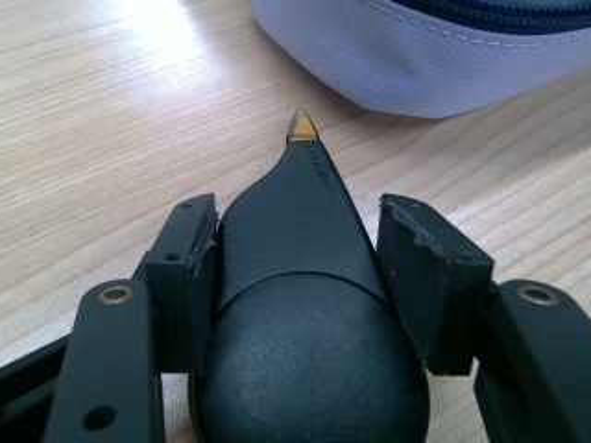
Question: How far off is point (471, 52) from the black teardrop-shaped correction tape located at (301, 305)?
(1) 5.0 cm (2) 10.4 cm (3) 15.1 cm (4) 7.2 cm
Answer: (4)

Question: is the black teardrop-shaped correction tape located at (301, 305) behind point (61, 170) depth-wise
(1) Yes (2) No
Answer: (2)

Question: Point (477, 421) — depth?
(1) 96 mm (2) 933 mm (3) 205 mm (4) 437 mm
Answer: (1)

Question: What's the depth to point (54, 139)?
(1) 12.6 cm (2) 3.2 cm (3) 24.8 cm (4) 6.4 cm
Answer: (1)

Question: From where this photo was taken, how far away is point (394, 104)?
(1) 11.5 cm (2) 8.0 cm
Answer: (1)

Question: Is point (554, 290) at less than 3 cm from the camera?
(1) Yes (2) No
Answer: (2)

